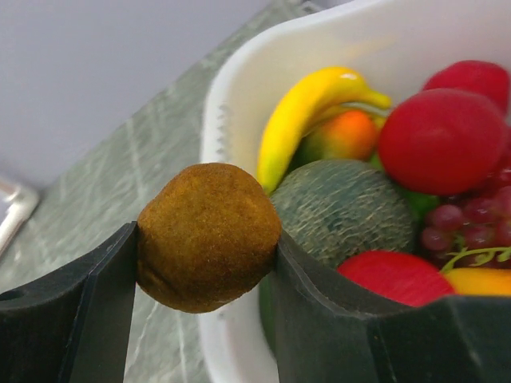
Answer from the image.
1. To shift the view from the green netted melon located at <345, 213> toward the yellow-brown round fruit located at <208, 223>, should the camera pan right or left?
Left
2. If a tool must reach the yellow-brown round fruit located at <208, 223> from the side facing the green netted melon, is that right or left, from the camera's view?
Right
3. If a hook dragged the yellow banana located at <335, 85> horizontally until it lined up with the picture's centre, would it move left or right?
Left
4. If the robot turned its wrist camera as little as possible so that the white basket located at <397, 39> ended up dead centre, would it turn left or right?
Right
